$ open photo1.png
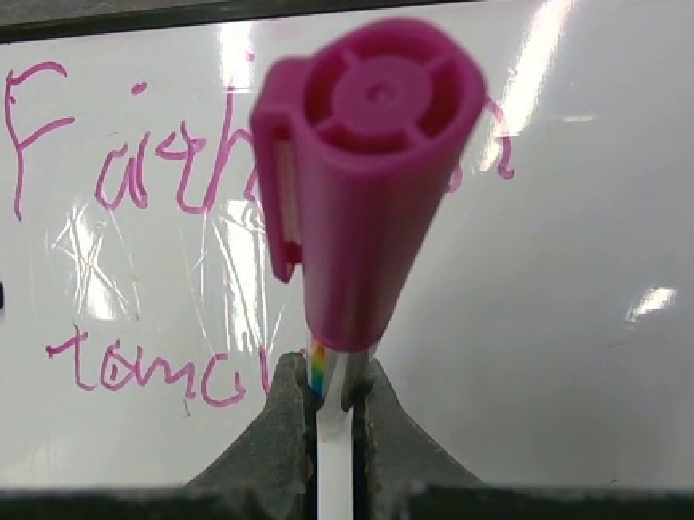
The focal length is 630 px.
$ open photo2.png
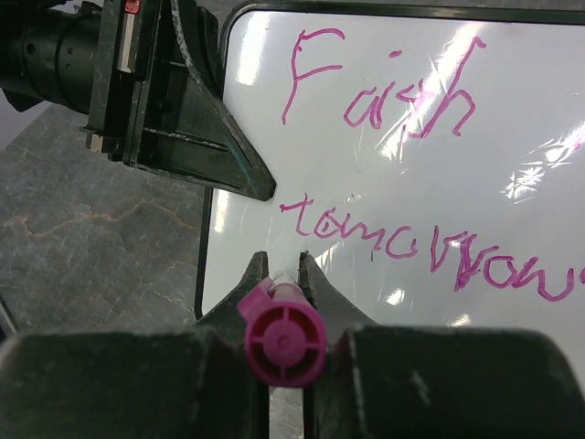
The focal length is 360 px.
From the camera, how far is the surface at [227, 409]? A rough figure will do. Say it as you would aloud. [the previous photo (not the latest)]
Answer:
Twenty centimetres.
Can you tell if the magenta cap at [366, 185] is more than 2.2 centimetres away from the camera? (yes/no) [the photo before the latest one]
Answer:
Yes.
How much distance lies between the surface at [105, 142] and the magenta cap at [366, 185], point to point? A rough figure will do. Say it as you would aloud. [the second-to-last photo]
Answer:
Seventeen centimetres.
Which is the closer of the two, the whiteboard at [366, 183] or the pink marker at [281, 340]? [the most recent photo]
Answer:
The pink marker.
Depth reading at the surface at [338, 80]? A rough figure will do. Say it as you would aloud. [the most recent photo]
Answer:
Nineteen centimetres.
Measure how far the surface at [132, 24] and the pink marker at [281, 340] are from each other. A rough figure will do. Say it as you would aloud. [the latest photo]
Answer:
Nineteen centimetres.
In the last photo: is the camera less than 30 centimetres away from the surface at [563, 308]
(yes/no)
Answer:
Yes.
